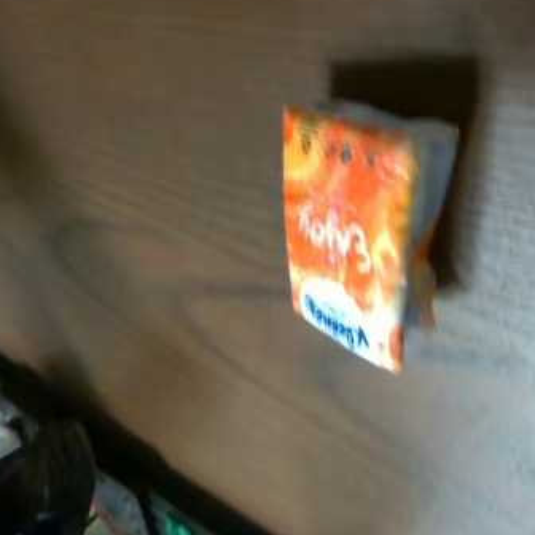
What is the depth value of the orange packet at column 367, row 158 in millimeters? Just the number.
132

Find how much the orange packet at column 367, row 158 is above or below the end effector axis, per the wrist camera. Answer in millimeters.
up: 40

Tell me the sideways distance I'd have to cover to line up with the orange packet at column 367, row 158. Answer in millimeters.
right: 7

